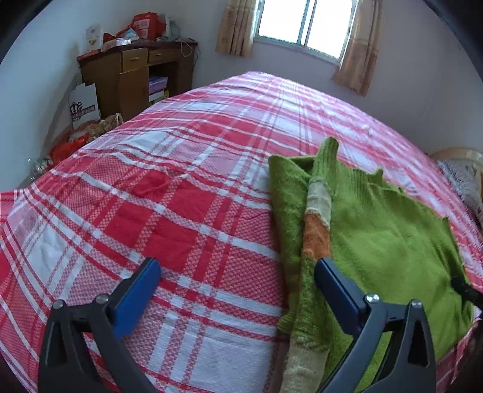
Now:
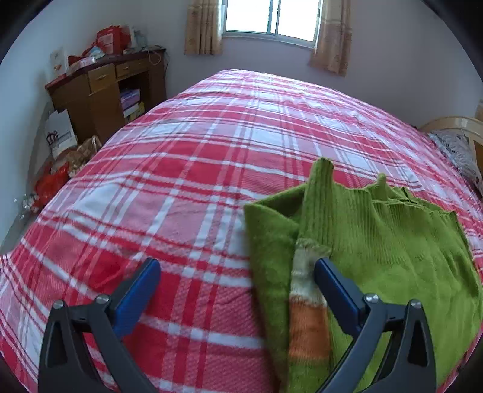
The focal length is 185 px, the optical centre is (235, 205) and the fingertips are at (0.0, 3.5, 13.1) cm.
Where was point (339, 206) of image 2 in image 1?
[340, 174]
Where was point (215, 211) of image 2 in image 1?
[246, 160]
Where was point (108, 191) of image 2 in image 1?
[157, 135]
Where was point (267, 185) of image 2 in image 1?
[285, 154]
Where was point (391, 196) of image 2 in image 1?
[386, 186]
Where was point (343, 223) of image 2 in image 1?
[343, 185]
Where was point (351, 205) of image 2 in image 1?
[349, 177]
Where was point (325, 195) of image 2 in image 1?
[331, 159]
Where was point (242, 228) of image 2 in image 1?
[265, 175]
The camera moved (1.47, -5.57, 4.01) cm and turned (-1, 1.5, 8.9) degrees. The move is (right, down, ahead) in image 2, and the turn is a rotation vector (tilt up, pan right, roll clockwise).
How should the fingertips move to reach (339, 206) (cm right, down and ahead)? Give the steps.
Same point in image 1: (340, 174)
Lens distortion: too large to triangulate
Depth by eye ≈ 14.8 cm
Right of the camera ≈ 9.3 cm
Down from the camera ≈ 0.0 cm
Offset = (right, down, depth) − fingertips = (9.3, 0.0, 14.8) − (0.0, 3.5, 13.1) = (9.3, -3.5, 1.7) cm
Between the fingers? no
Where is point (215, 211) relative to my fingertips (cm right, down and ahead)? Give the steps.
Same point in image 1: (246, 160)
Lens distortion: small
Without the rotation = (246, 160) rotated by (1, -1.5, -8.9) degrees = (234, 156)
Shift in y = 156 − 211 = -55 px
Pixels from centre = 156 − 205 = -49 px
Depth = (focal length × move down − pixels from centre × move ahead) / shift = (185 × (-5.57) − (-49) × 4.01) / (-55) = (-1030.45 − (-196.49)) / (-55) = -833.96 / (-55) = 15.2 cm
Right of the camera = (x − centre x) × depth / focal length = (215 − 235) × 15.2 / 185 = -1.6 cm
Down from the camera = (y − centre y) × depth / focal length = (211 − 205) × 15.2 / 185 = 0.5 cm
Offset = (right, down, depth) − fingertips = (-1.6, 0.5, 15.2) − (0.0, 3.5, 13.1) = (-1.6, -3.0, 2.1) cm
Between the fingers? no
